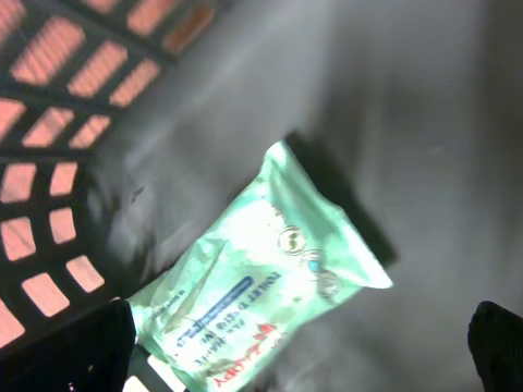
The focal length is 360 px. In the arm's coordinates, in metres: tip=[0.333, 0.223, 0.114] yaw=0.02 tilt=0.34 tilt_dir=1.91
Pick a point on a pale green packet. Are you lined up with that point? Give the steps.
Pale green packet: at (280, 260)
Going straight down, the gripper lands at: (314, 248)
Offset right in the image ≈ -0.016 m
Offset up in the image ≈ -0.006 m
Image right, in the arm's axes = (cos(yaw), sin(yaw)) = (cos(0.02), sin(0.02)) = (1.000, 0.020)
Image up, in the arm's axes = (-sin(yaw), cos(yaw)) = (-0.020, 1.000)
Move = offset right * image right + offset up * image up = -0.016 * (1.000, 0.020) + (-0.006) * (-0.020, 1.000) = (-0.016, -0.006) m
New position = tip + move = (0.333, 0.223) + (-0.016, -0.006) = (0.317, 0.217) m
Distance to move = sqrt((-0.016)^2 + (-0.006)^2) = 0.017 m
Lined up (within 0.02 m)? 0.017 < 0.02, so yes
